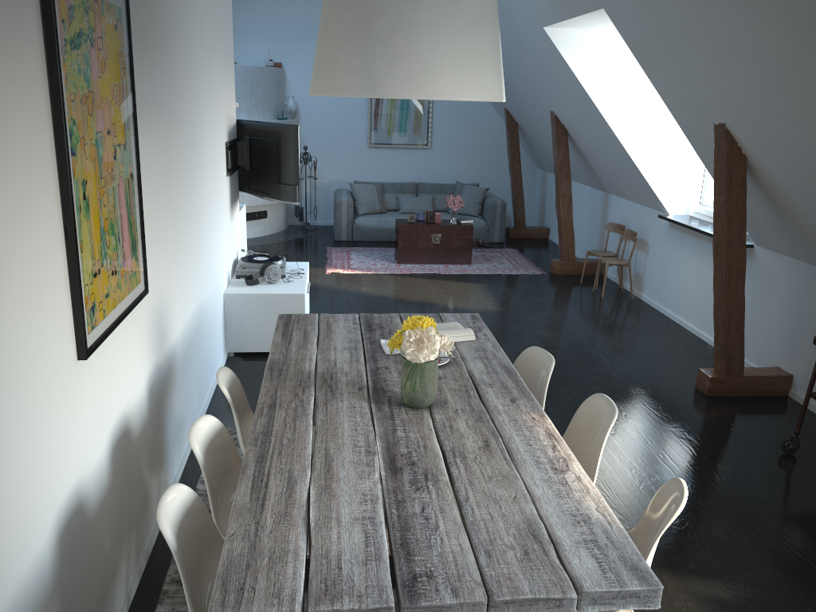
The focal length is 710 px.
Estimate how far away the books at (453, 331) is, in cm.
367.0
